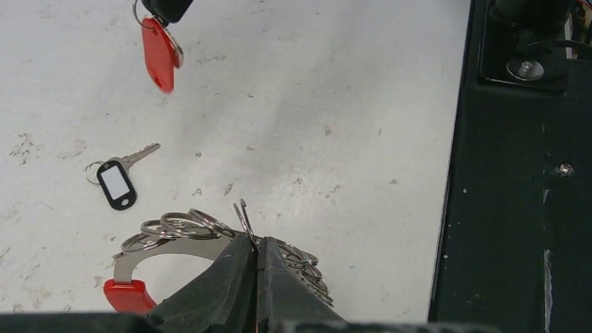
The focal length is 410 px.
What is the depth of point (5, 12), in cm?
48.2
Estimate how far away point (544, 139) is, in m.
0.317
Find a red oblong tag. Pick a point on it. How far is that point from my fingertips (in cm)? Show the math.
Where the fingertips would meet: at (256, 244), depth ≈ 14.9 cm
Red oblong tag: at (157, 46), depth ≈ 19.1 cm
Ahead = object depth − fingertip depth = 19.1 − 14.9 = 4.2 cm
Right of the fingertips ≈ -4.8 cm
Down from the fingertips ≈ -8.8 cm
Distance = √(ahead² + right² + down²) = √(4.2² + (-4.8)² + (-8.8)²) = 10.9 cm
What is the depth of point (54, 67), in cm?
41.6
